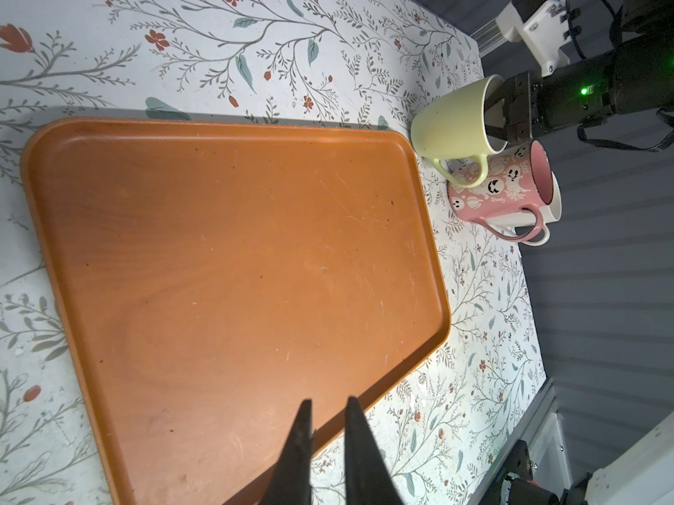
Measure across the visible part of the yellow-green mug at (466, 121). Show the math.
True size ≈ 10.0 cm
Edges: (439, 97), (500, 151)
Size in the image = √((500 − 439)² + (151 − 97)²) = 81 px
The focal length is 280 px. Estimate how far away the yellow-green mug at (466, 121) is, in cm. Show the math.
Distance = focal length × true size ÷ size in the image = 280 × 10.0 ÷ 81 = 34.6 cm
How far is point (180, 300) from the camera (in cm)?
20.1
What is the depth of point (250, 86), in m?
0.260
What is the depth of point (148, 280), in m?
0.191
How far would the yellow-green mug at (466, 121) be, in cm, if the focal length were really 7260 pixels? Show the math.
Distance = focal length × true size ÷ size in the image = 7260 × 10.0 ÷ 81 = 896.3 cm
